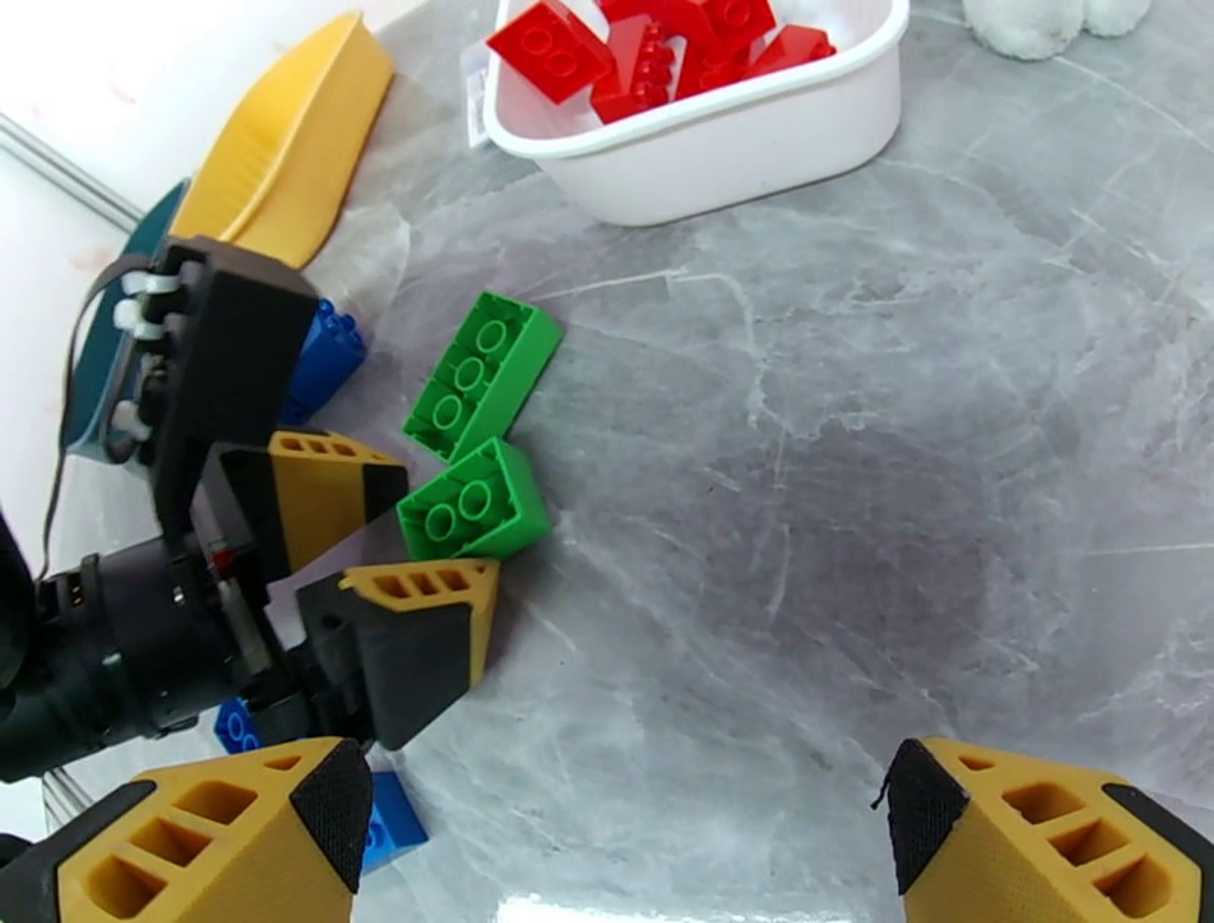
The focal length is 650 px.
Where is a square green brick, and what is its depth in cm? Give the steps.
Position in the image: (483, 507)
Opposite edges: (445, 472), (503, 559)
Size in the image = sqrt((503 - 445)**2 + (559 - 472)**2) = 105 px
True size ~ 3.6 cm
Distance = focal length * true size / size in the image = 650 * 3.6 / 105 = 22.3 cm
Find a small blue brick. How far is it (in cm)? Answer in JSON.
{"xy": [334, 351], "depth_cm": 27.8}
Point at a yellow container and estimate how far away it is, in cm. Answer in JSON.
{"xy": [267, 190], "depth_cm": 28.8}
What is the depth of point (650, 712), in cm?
18.5
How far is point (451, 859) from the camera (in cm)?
19.4
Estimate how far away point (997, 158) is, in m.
0.188
